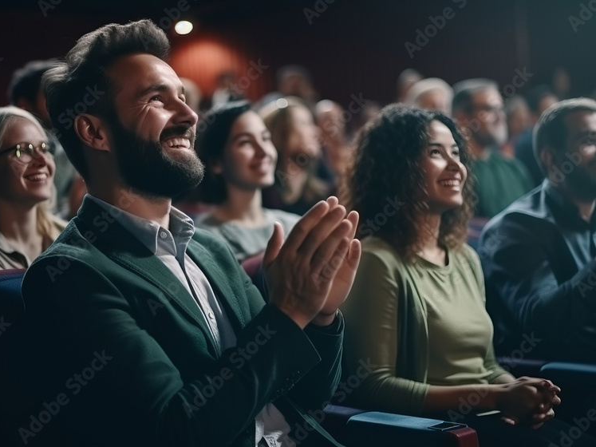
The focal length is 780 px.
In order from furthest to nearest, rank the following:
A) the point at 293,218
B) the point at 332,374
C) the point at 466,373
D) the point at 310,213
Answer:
the point at 293,218 > the point at 466,373 > the point at 332,374 > the point at 310,213

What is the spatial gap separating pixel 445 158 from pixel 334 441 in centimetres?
81

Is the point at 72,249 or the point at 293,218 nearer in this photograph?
the point at 72,249

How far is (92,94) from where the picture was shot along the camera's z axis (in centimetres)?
137

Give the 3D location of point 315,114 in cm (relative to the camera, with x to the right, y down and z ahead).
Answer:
(12, -75, 534)

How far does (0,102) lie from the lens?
6.23 metres

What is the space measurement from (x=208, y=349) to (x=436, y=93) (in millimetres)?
3266

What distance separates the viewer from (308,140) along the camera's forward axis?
3.53 meters

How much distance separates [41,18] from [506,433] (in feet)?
17.5

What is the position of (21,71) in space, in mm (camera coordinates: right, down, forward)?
(-1158, -636, 3217)

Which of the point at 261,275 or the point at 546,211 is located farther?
the point at 546,211

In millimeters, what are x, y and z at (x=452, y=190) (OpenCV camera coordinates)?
(381, -81, 1935)

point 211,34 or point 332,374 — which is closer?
point 332,374

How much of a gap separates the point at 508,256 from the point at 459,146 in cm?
34

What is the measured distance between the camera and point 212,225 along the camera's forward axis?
2.93m

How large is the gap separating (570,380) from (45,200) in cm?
146

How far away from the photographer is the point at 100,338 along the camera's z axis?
117 centimetres

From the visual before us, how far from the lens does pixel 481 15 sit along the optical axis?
324 inches

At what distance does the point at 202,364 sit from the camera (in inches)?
50.4

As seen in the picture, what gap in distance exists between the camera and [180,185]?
1355mm

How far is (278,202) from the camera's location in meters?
3.56

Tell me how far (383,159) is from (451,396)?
2.05ft

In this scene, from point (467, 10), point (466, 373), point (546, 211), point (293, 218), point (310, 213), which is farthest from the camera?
point (467, 10)
